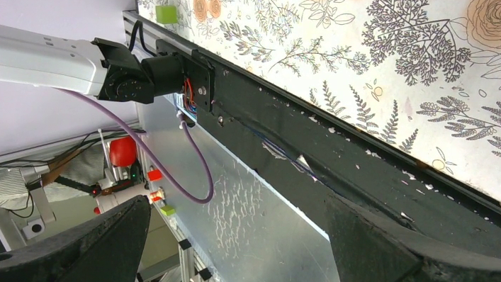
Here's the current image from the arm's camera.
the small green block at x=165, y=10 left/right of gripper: left
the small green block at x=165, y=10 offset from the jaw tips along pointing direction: 420 mm
